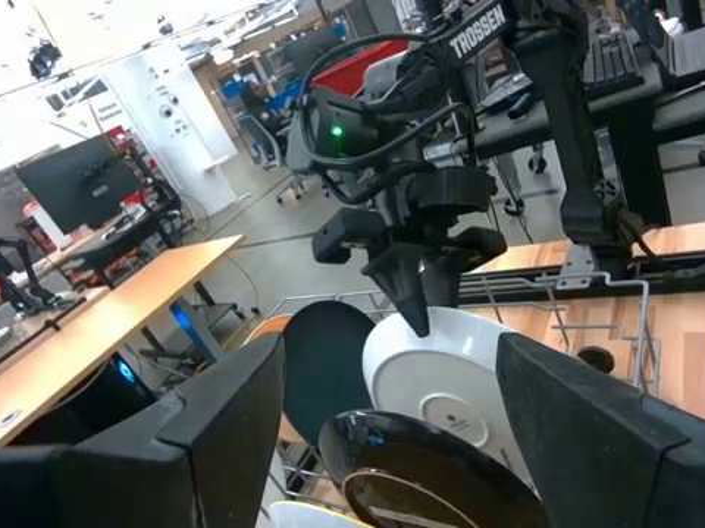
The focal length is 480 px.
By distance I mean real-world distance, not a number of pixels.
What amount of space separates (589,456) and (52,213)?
3149 mm

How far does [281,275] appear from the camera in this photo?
3653 millimetres

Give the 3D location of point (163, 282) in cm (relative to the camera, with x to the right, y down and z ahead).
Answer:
(-87.0, 8.5, 218.4)

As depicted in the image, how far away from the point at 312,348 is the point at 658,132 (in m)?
0.901

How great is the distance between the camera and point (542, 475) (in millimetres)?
86

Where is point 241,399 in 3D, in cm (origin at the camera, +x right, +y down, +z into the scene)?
(-1.7, 2.1, 7.4)

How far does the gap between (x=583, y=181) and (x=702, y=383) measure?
28.4 centimetres

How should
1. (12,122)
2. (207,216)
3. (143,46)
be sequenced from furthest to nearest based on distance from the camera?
(207,216)
(143,46)
(12,122)

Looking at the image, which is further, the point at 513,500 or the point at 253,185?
the point at 253,185

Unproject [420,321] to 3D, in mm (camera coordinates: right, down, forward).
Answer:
(58, 50, 407)

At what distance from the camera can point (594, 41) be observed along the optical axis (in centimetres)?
128.0

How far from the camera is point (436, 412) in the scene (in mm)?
442

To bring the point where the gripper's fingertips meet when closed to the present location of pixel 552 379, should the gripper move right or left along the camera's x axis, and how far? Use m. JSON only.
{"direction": "right", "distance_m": 0.025}

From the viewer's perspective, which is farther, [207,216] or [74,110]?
[207,216]

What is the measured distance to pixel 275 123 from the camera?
503.9cm

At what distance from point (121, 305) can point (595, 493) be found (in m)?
2.361

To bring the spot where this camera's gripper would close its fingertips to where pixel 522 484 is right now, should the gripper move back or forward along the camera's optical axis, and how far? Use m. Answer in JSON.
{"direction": "forward", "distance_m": 0.220}

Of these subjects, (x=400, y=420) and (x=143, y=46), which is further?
(x=143, y=46)

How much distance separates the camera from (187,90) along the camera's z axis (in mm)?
5240

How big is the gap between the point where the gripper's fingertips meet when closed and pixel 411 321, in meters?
0.305

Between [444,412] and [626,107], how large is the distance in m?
0.892

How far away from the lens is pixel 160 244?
3.112 m

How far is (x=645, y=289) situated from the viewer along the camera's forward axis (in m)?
0.570

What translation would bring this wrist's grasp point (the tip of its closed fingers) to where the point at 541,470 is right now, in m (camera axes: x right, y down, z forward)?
(0.025, 0.018, -0.022)

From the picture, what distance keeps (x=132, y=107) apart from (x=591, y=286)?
17.134 ft

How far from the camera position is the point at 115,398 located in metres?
2.381

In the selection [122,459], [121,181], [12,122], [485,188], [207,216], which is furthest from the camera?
[207,216]
